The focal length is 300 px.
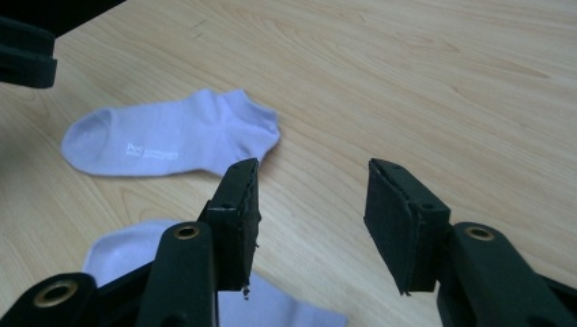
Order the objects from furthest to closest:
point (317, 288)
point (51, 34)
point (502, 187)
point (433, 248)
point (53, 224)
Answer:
point (51, 34), point (53, 224), point (502, 187), point (317, 288), point (433, 248)

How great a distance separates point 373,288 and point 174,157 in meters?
0.17

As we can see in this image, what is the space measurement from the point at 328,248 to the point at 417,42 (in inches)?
8.71

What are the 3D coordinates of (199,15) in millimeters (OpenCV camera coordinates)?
(-110, -182, 364)

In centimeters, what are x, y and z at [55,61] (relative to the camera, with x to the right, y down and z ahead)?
(-17.3, -7.5, 21.8)

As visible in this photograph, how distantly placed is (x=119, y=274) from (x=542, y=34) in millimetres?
396

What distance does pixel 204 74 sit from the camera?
0.964ft

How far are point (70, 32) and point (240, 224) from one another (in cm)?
44.9

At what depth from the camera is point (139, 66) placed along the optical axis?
0.32 metres

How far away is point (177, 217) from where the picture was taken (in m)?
0.20

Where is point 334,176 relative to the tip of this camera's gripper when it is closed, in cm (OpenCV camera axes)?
(2.4, 0.3, 9.7)

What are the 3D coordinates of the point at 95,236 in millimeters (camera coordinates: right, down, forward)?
(-133, 51, 204)

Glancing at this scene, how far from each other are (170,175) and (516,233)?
0.23 meters

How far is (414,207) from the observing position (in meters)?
0.07

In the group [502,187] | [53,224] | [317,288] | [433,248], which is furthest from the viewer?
[53,224]

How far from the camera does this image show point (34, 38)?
0.755ft

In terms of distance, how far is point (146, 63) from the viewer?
31.8 centimetres

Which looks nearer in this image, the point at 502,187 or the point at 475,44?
the point at 502,187

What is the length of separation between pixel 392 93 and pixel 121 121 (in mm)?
230

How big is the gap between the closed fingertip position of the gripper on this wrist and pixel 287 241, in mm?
85

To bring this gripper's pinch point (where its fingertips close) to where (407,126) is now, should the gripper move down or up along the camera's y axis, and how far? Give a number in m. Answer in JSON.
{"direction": "up", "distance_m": 0.035}

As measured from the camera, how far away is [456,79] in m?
0.25

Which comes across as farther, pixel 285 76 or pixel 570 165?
pixel 285 76

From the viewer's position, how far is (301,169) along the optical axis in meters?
0.21

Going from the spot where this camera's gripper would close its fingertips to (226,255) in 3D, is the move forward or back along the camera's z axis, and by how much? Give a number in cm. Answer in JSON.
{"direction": "back", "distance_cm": 3.8}

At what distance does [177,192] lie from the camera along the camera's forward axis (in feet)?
0.71

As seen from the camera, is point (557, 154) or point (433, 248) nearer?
point (433, 248)
